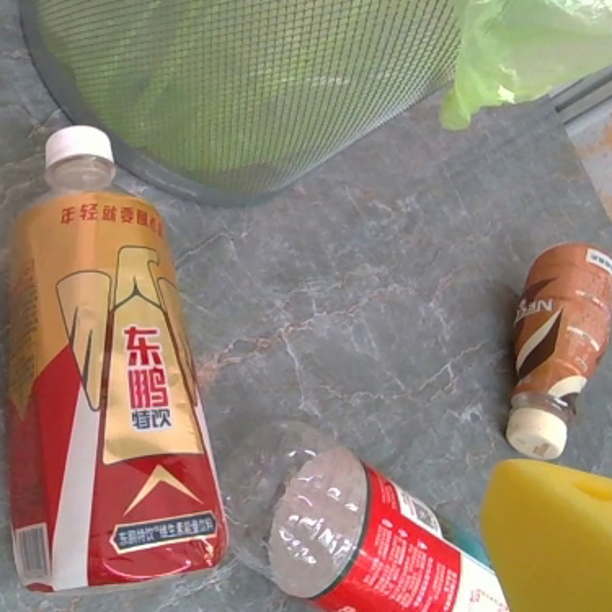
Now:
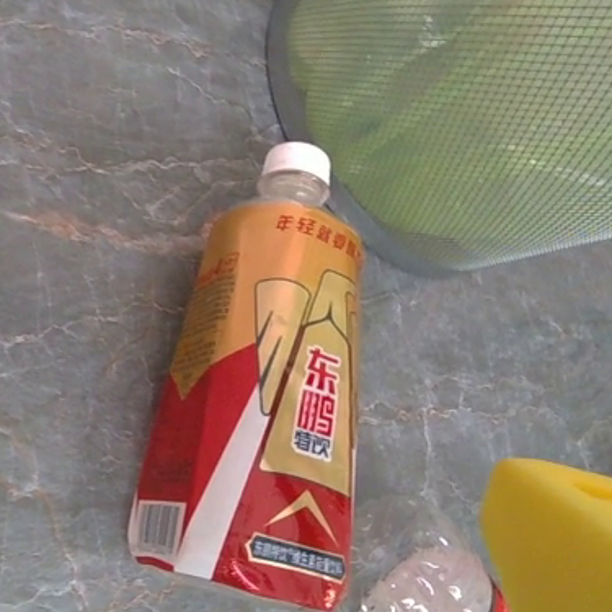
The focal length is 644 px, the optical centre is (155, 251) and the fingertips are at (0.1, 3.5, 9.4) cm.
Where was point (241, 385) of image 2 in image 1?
[66, 390]
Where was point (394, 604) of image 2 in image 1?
[281, 528]
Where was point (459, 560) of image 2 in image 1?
[330, 462]
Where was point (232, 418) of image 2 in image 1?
[66, 425]
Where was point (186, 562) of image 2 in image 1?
[61, 578]
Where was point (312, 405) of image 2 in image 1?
[141, 383]
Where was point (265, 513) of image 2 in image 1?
[121, 503]
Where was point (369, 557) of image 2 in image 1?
[257, 490]
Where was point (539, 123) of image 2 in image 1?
[276, 42]
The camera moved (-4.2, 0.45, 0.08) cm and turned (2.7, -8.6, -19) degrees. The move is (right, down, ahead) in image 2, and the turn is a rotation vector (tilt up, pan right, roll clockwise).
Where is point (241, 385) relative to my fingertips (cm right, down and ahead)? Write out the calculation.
Match in image 1: (66, 390)
Lens distortion: small
With the camera's turn undone = (66, 390) rotated by (-2.7, 8.6, 19) degrees = (116, 399)
Disparity in x = 116 - 241 = -125 px
Pixels from centre = 116 - 155 = -39 px
Depth = (focal length · move right - pixels from centre · move ahead) / disparity = (644 · (-4.2) - (-39) · 0.08) / (-125) = (-2704.8 - (-3.12)) / (-125) = -2701.68 / (-125) = 21.6 cm
Right of the camera = (x - centre x) · depth / focal length = (241 - 155) · 21.6 / 644 = 2.9 cm
Down from the camera = (y - centre y) · depth / focal length = (385 - 251) · 21.6 / 644 = 4.5 cm
From the fingertips = (right, down, depth) - fingertips = (2.9, 4.5, 21.6) - (0.1, 3.5, 9.4) = (2.8, 1.0, 12.2) cm
Would the fingertips close on that exact spot? no
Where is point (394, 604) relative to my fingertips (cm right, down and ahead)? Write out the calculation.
Match in image 1: (281, 528)
Lens distortion: small
With the camera's turn undone = (281, 528) rotated by (-2.7, 8.6, 19) degrees = (278, 618)
Disparity in x = 278 - 394 = -116 px
Pixels from centre = 278 - 155 = 123 px
Depth = (focal length · move right - pixels from centre · move ahead) / disparity = (644 · (-4.2) - 123 · 0.08) / (-116) = (-2704.8 - 9.84) / (-116) = -2714.64 / (-116) = 23.4 cm
Right of the camera ≈ 8.8 cm
Down from the camera ≈ 13.0 cm
From the fingertips = (right, down, depth) - fingertips = (8.8, 13.0, 23.4) - (0.1, 3.5, 9.4) = (8.7, 9.5, 14.0) cm
Would the fingertips close on that exact spot? no
